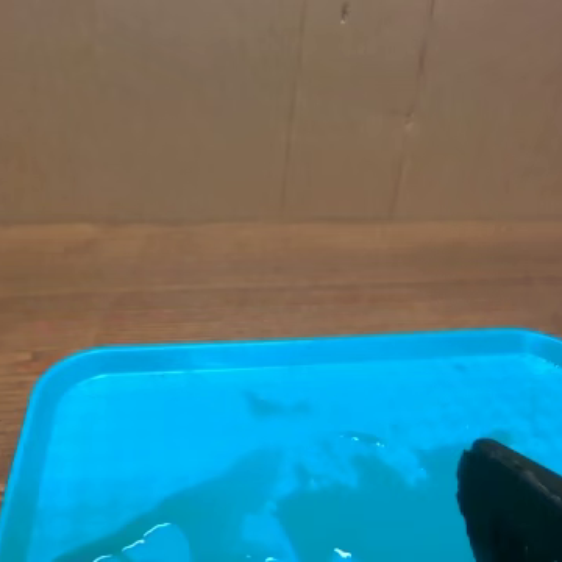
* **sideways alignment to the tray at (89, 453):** 7cm to the left
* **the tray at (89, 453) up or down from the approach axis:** down
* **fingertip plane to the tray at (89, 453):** 16cm
